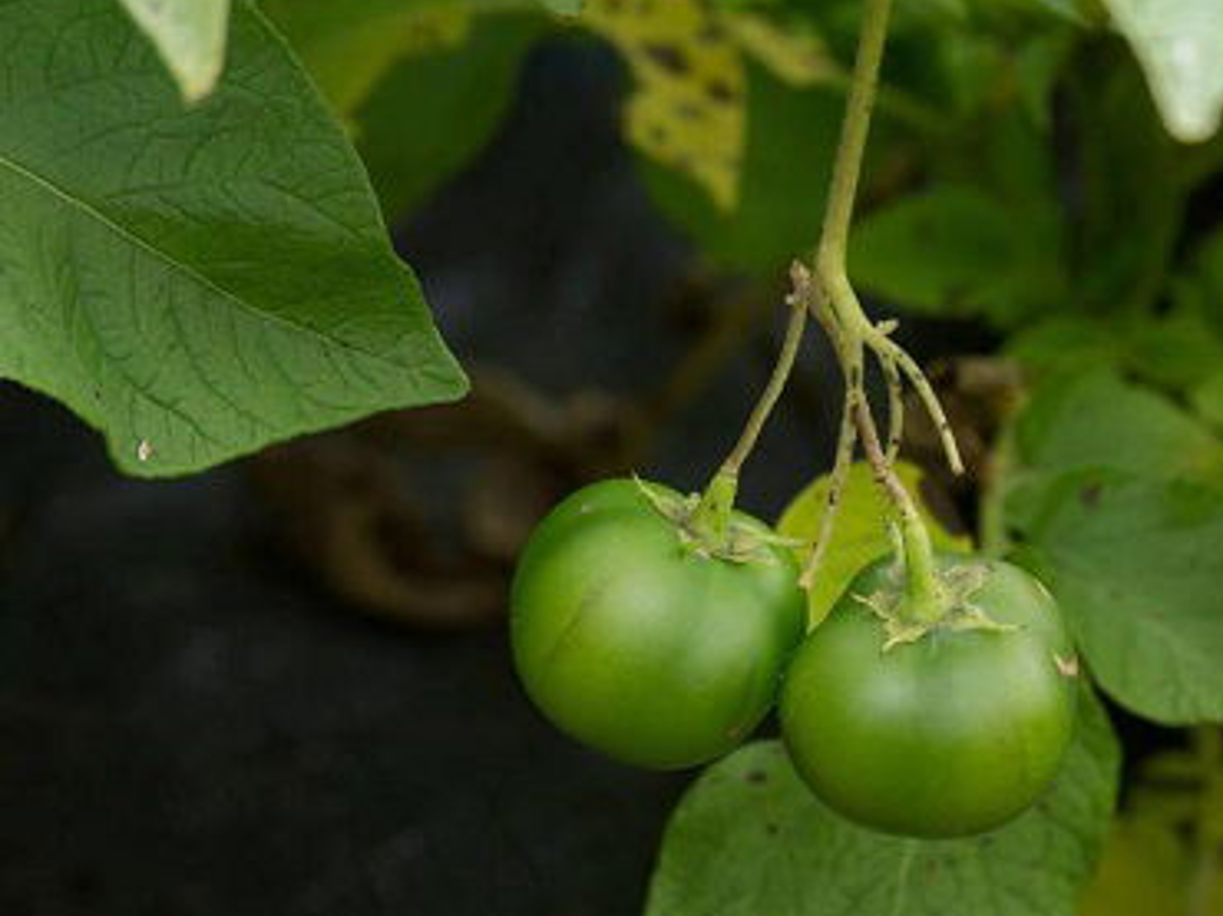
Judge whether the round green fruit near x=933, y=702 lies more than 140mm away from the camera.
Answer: yes
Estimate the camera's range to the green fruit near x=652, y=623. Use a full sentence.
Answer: In camera coordinates, the green fruit near x=652, y=623 has a depth of 338mm.
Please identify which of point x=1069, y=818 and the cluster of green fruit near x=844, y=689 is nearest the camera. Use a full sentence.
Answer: Comparing how far point x=1069, y=818 and the cluster of green fruit near x=844, y=689 are from the camera, the nearer is the cluster of green fruit near x=844, y=689.
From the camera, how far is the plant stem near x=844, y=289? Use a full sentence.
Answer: The camera is separated from the plant stem near x=844, y=289 by 335mm.
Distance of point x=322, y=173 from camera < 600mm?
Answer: yes
